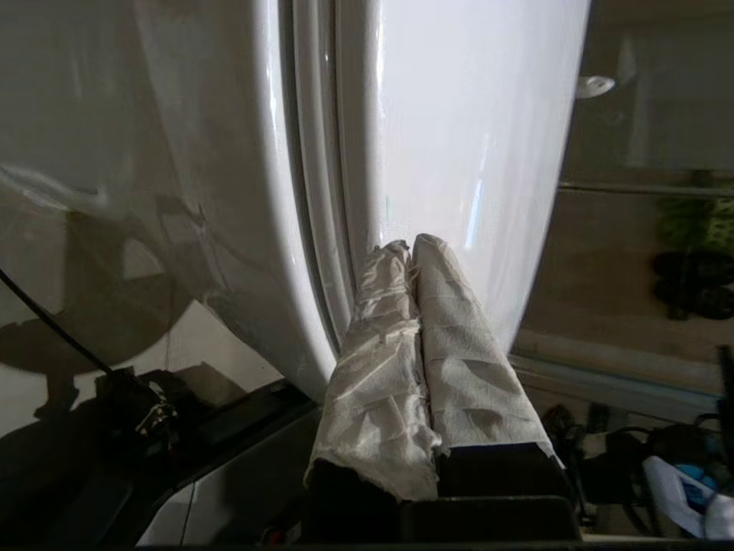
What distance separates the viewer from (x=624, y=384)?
1.19 metres

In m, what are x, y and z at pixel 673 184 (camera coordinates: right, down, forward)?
(0.916, -0.273, 1.482)

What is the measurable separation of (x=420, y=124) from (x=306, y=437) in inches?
16.10

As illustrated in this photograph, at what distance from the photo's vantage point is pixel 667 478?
56.0 cm

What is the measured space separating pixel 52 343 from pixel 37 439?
0.11 m

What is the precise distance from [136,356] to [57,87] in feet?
1.25

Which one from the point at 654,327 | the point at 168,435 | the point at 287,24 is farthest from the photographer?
the point at 654,327

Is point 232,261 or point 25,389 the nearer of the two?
point 232,261

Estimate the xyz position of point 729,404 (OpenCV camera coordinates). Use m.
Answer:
(0.400, 0.142, 0.543)

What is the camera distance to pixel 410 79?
198 millimetres

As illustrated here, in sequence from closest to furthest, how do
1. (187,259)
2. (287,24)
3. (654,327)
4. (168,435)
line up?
(287,24) < (187,259) < (168,435) < (654,327)

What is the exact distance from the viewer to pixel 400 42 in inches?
7.36

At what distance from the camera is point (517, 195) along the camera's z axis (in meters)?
0.34

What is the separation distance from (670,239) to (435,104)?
61.78 inches

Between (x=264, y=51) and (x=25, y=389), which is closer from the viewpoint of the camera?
(x=264, y=51)

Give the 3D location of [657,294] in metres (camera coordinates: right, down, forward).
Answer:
(0.893, 0.058, 1.525)

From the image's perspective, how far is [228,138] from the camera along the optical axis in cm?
20.8

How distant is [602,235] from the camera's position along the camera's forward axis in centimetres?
162.0

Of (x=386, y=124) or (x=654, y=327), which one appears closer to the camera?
(x=386, y=124)

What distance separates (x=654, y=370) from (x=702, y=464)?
0.68 meters

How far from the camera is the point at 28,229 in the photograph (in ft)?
1.66

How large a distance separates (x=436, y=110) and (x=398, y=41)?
4.4 centimetres

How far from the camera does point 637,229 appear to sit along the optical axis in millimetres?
1566
